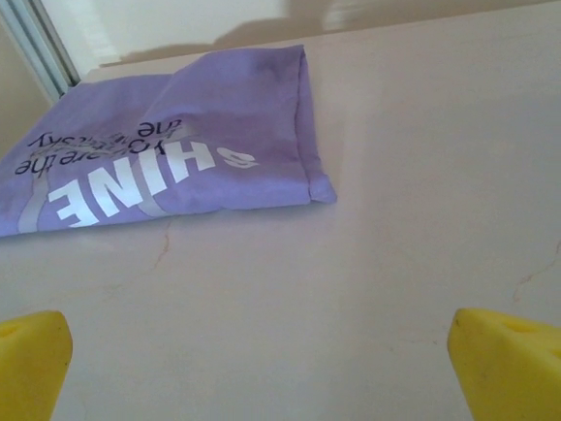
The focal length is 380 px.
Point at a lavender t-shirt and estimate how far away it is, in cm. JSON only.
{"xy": [215, 135], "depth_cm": 26.3}
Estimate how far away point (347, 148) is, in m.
0.270
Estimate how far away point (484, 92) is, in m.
0.290
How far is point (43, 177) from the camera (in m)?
0.254
